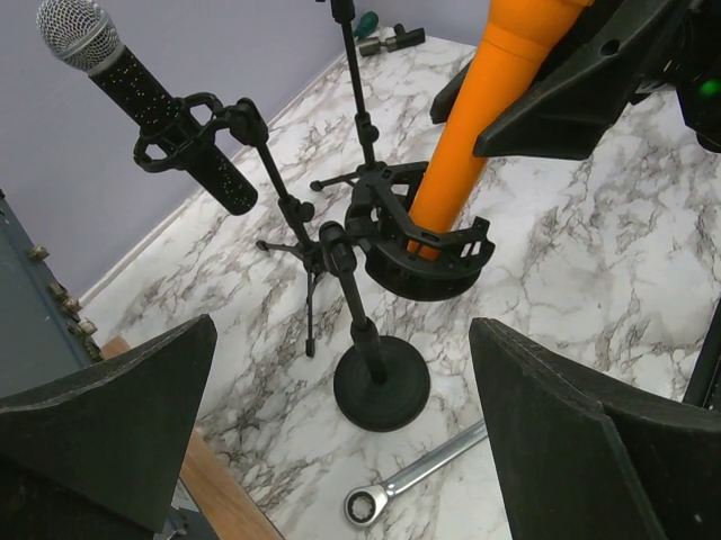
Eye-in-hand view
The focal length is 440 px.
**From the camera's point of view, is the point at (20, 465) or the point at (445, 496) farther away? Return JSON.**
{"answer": "point at (445, 496)"}

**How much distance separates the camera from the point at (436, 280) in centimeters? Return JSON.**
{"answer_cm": 27.8}

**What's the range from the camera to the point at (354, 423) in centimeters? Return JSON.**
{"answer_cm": 48.7}

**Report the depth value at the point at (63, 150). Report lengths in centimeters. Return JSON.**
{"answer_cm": 55.0}

